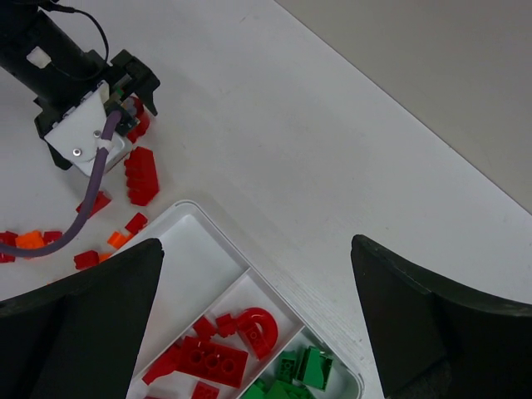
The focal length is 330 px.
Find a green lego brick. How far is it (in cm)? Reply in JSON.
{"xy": [287, 367], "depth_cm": 32.8}
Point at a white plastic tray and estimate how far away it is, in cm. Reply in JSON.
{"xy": [209, 280], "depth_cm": 36.6}
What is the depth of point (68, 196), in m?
0.387
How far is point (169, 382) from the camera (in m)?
0.330
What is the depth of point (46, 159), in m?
0.398
